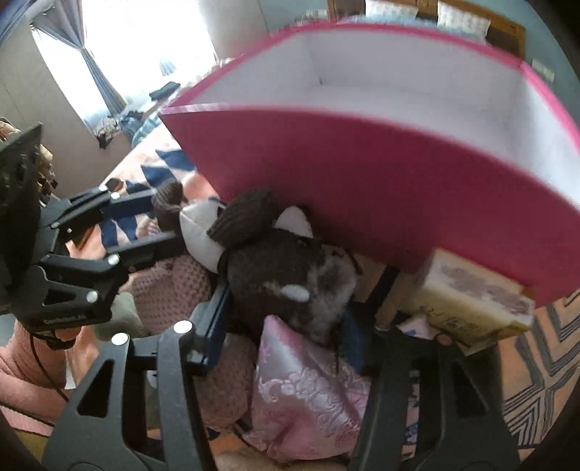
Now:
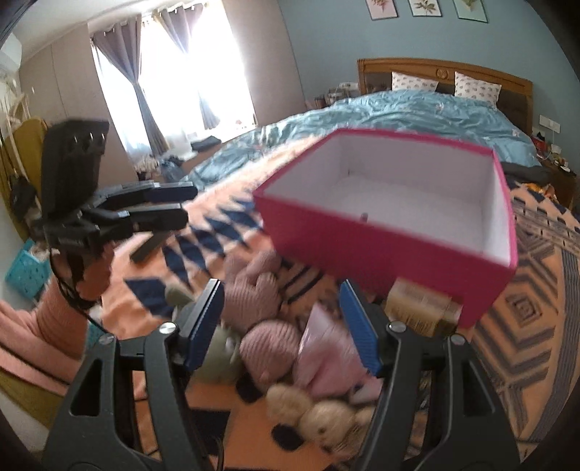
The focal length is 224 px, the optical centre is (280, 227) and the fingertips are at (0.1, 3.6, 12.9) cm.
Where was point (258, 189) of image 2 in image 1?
[175, 104]
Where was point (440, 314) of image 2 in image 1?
[511, 318]
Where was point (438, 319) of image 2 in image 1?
[505, 325]
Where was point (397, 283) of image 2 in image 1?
[439, 263]
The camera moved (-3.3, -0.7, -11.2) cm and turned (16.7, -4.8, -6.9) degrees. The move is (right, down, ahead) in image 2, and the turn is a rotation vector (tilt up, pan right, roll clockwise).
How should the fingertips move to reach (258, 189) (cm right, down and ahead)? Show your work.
Same point in image 1: (175, 104)
Lens distortion: too large to triangulate
Depth ≈ 28.3 cm
Right of the camera ≈ -2.9 cm
Down from the camera ≈ -4.9 cm
From the fingertips = (right, down, depth) - fingertips = (-2.9, -4.9, 28.3) - (0.1, 3.6, 12.9) = (-3.0, -8.5, 15.4) cm
Between the fingers? no
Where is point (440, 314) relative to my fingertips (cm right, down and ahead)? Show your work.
Same point in image 1: (511, 318)
Lens distortion: too large to triangulate
Depth ≈ 13.9 cm
Right of the camera ≈ 13.3 cm
Down from the camera ≈ 7.2 cm
From the fingertips = (right, down, depth) - fingertips = (13.3, 7.2, 13.9) - (0.1, 3.6, 12.9) = (13.2, 3.6, 1.0) cm
Between the fingers? no
